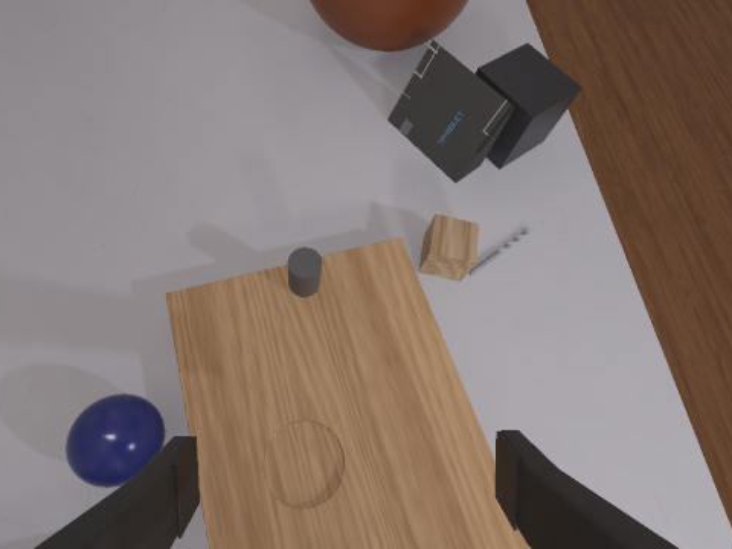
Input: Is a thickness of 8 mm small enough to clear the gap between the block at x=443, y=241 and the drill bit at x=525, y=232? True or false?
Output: False
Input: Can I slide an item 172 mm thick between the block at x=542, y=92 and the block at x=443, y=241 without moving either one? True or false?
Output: False
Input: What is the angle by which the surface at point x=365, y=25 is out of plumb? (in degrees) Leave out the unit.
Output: 14
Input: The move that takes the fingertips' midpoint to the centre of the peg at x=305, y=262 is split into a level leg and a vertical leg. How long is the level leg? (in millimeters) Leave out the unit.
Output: 105
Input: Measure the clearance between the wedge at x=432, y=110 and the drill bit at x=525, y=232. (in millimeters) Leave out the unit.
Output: 60
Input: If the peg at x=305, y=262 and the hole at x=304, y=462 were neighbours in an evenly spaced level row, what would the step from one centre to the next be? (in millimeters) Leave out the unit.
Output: 100
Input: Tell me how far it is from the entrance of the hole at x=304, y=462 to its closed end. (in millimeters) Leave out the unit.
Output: 3
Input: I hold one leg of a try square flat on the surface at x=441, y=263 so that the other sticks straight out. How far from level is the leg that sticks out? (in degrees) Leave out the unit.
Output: 1
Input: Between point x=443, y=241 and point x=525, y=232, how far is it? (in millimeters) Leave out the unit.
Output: 82
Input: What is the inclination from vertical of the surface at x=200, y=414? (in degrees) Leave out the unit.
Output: 90
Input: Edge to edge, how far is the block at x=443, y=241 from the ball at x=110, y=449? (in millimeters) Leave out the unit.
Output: 175
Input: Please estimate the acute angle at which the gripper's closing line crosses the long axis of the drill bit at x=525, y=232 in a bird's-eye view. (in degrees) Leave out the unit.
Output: 36
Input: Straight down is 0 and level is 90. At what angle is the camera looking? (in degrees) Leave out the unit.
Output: 27
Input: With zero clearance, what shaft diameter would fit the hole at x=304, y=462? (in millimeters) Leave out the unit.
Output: 41
